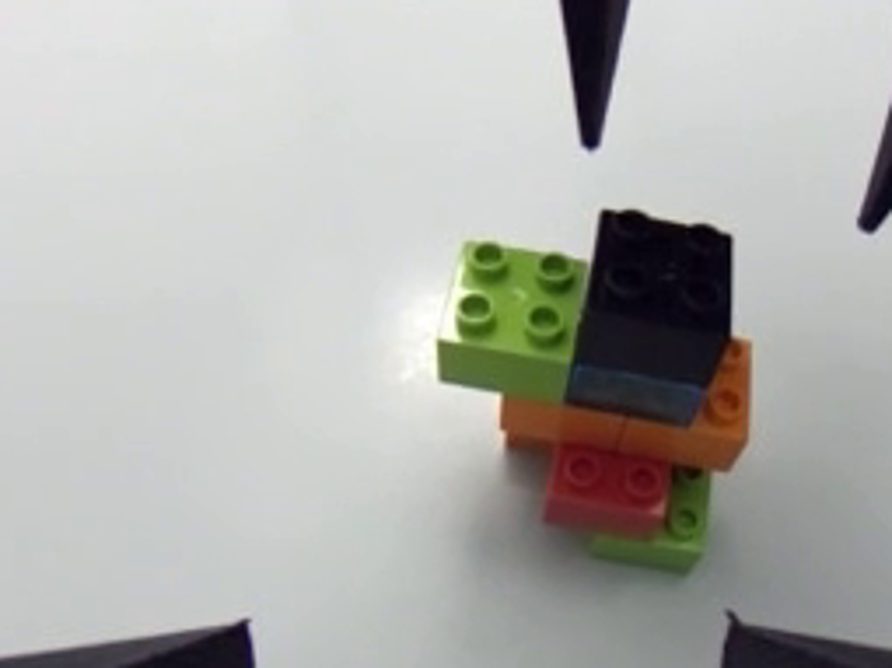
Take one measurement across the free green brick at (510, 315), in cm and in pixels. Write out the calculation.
Real size: about 3.5 cm
Opposite edges: (497, 389), (523, 249)
Apparent size = sqrt((523 - 497)^2 + (389 - 249)^2) = 142 px
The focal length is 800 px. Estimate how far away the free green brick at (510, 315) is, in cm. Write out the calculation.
Distance from the camera = focal length * real size / apparent size = 800 * 3.5 / 142 = 19.7 cm
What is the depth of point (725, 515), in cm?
24.1
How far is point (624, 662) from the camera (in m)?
0.220
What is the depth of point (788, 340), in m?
0.273
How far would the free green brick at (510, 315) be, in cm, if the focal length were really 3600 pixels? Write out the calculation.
Distance from the camera = focal length * real size / apparent size = 3600 * 3.5 / 142 = 88.7 cm
